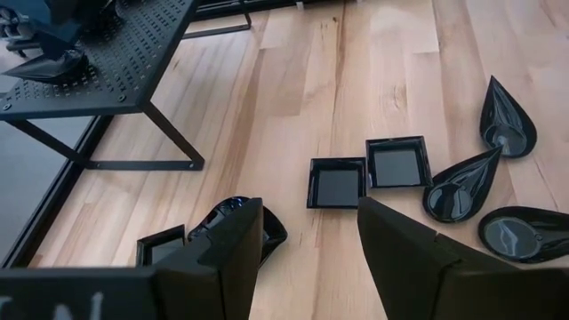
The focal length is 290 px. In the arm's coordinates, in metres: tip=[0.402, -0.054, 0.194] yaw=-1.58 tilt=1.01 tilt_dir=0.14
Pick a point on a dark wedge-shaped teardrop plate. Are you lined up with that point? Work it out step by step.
Dark wedge-shaped teardrop plate: pixel (455, 198)
Going straight down, the gripper lands at: (346, 309)
Offset right in the image ≈ 0.116 m
Offset up in the image ≈ 0.090 m
Image right, in the arm's axes = (cos(yaw), sin(yaw)) = (cos(-1.58), sin(-1.58)) = (-0.009, -1.000)
Image up, in the arm's axes = (-sin(yaw), cos(yaw)) = (1.000, -0.009)
Move = offset right · image right + offset up · image up = 0.116 · (-0.009, -1.000) + 0.090 · (1.000, -0.009) = (0.089, -0.117) m
Target = tip + move = (0.402, -0.054) + (0.089, -0.117) = (0.491, -0.171) m
Distance to move = √(0.089² + (-0.117)²) = 0.147 m
Lined up (within 0.02 m)? 0.147 ≥ 0.02, so no
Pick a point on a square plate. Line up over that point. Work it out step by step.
Square plate: pixel (336, 183)
Going straight down, the gripper lands at: (346, 309)
Offset right in the image ≈ 0.004 m
Offset up in the image ≈ 0.126 m
Image right, in the arm's axes = (cos(yaw), sin(yaw)) = (cos(-1.58), sin(-1.58)) = (-0.009, -1.000)
Image up, in the arm's axes = (-sin(yaw), cos(yaw)) = (1.000, -0.009)
Move = offset right · image right + offset up · image up = 0.004 · (-0.009, -1.000) + 0.126 · (1.000, -0.009) = (0.126, -0.005) m
Target = tip + move = (0.402, -0.054) + (0.126, -0.005) = (0.528, -0.059) m
Distance to move = √(0.126² + (-0.005)²) = 0.126 m
Lined up already (within 0.02 m)? 0.126 ≥ 0.02, so no
